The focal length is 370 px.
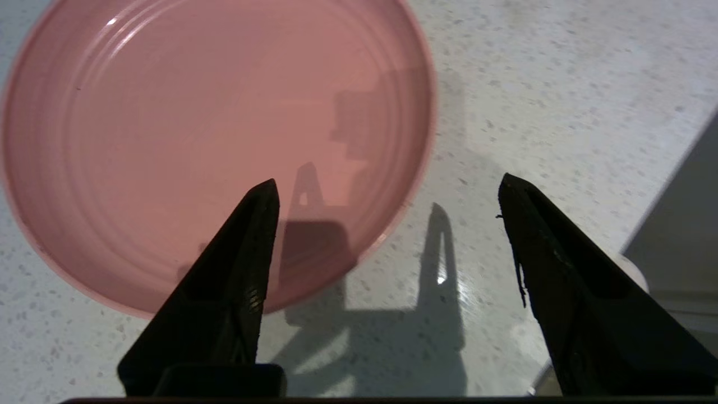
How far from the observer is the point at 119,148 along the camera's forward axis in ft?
0.630

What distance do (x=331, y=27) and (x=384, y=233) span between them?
12.1 centimetres

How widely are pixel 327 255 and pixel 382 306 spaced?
0.121 ft

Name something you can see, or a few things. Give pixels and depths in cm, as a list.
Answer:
- pink plate (185, 129): 19.4 cm
- countertop (561, 84): 19.7 cm

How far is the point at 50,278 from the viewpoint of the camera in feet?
0.615

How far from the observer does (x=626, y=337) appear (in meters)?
0.067

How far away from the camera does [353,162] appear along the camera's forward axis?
7.36 inches

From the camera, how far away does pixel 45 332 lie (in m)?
0.182

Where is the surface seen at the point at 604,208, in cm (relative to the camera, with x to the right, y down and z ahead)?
(12.5, 0.1, 18.4)

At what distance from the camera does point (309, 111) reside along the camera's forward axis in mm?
194

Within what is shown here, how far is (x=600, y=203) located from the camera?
0.184 metres

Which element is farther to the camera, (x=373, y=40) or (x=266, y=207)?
(x=373, y=40)

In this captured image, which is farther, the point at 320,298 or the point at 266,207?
the point at 320,298

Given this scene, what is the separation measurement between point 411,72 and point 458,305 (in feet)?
0.382

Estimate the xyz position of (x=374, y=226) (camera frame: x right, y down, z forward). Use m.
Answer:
(0.007, 0.009, 0.168)

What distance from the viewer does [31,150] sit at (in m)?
0.178

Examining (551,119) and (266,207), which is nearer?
(266,207)

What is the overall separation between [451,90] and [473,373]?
0.476ft
